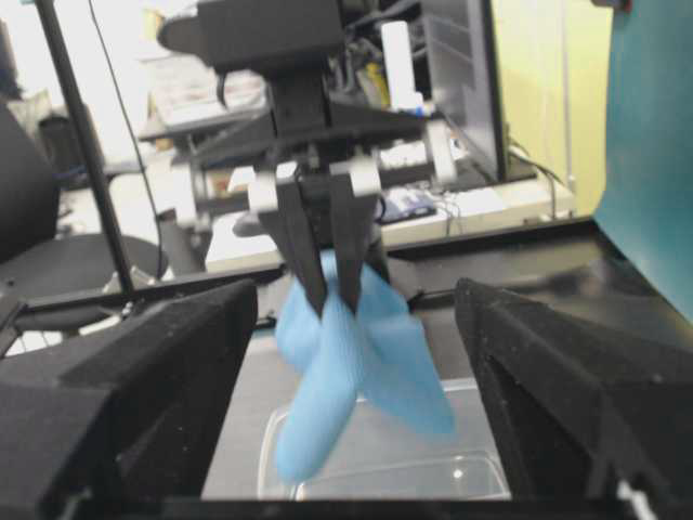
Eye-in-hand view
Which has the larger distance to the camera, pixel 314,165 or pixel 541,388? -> Pixel 314,165 is more distant.
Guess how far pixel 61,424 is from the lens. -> Estimated at 79mm.
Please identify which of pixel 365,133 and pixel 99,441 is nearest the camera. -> That would be pixel 99,441.
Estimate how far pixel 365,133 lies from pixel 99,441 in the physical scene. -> Looks like 278mm.
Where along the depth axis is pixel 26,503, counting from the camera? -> I'd estimate 77mm.
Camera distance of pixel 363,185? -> 327mm.
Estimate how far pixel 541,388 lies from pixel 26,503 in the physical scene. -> My estimate is 70mm.
